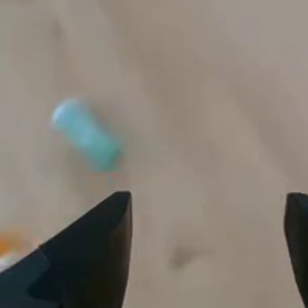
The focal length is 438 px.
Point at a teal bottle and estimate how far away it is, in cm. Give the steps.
Location: (86, 134)
Opposite edges: (58, 105), (116, 163)
Size in the image = sqrt((116 - 58)^2 + (163 - 105)^2) = 82 px
Actual size: about 6.9 cm
Depth = focal length * actual size / size in the image = 438 * 6.9 / 82 = 36.9 cm
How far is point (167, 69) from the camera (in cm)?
35.1
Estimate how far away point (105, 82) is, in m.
0.374
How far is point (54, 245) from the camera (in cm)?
7.5
